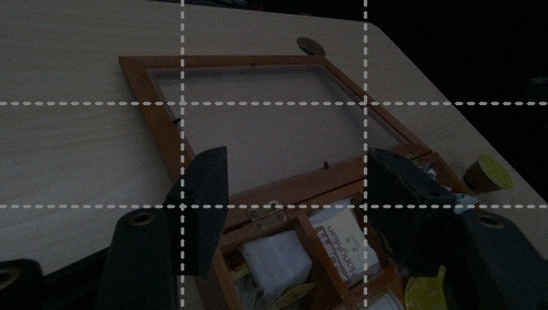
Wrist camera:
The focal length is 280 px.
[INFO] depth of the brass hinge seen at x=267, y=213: 17.6 cm
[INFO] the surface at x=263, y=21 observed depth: 41.7 cm
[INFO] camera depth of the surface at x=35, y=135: 19.8 cm
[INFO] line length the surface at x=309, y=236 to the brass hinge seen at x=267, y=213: 3.1 cm
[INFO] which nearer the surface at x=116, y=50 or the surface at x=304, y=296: the surface at x=304, y=296
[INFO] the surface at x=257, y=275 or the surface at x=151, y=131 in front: the surface at x=257, y=275
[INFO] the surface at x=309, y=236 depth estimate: 17.6 cm
